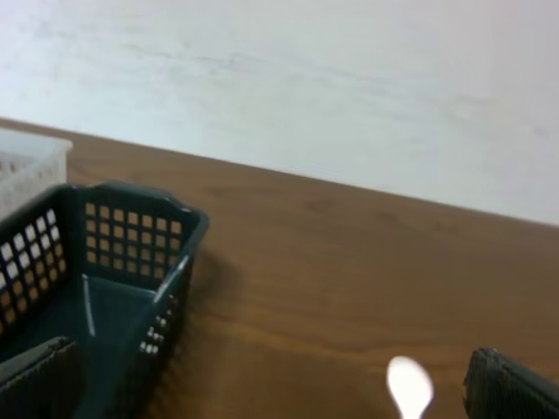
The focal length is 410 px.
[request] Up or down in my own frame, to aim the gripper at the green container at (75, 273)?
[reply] Shift down.
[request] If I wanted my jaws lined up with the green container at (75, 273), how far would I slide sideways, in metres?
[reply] 0.172 m left or so.
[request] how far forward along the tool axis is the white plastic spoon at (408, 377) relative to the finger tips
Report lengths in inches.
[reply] About 6.8 in, forward only.
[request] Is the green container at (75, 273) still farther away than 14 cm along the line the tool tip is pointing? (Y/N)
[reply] Y
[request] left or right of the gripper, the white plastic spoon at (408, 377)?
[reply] Right, no doubt.
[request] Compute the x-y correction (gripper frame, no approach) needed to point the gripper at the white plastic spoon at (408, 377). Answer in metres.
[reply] It's 0.107 m right and 0.173 m down.
